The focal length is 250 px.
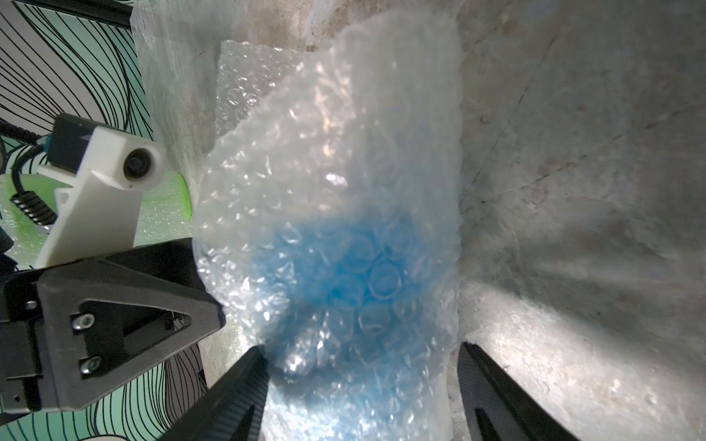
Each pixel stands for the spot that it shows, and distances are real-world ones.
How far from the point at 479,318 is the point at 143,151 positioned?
0.670 feet

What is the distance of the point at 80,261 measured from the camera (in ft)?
0.411

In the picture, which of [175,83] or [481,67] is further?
[175,83]

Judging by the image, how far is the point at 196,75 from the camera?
28.6 cm

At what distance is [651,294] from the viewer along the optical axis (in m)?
0.080

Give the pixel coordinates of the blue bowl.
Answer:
(355,275)

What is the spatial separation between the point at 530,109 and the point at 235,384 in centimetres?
13.3

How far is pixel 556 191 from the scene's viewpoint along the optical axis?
0.299ft

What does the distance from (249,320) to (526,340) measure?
4.49 inches

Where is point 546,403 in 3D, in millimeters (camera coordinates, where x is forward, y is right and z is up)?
(105, 79, -74)

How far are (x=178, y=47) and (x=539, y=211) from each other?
0.416 m

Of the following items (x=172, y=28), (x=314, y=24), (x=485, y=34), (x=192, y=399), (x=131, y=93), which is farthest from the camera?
(x=192, y=399)

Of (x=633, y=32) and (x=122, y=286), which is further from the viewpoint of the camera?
(x=122, y=286)

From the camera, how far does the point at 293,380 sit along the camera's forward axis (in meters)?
0.087

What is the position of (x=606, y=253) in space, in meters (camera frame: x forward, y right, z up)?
(0.085, 0.085, -0.011)

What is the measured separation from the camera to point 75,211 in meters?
0.131

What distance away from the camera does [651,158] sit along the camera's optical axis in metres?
0.075

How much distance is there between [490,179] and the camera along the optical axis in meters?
0.105
